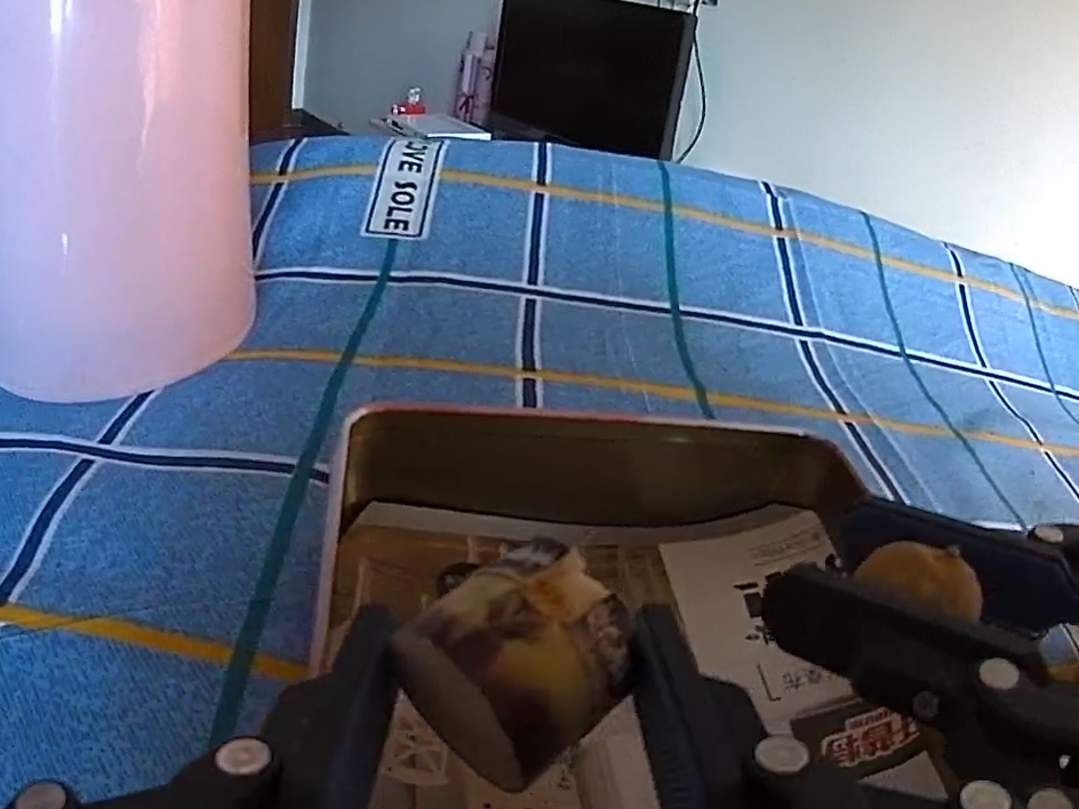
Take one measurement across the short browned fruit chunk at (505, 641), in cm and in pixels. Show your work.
Physical size ≈ 3.0 cm
Edge pixels: (456, 584), (586, 736)
Size in pixels = √((586 − 456)² + (736 − 584)²) = 200 px
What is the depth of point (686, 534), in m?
0.225
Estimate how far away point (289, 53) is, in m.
3.660
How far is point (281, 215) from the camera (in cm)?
36.5
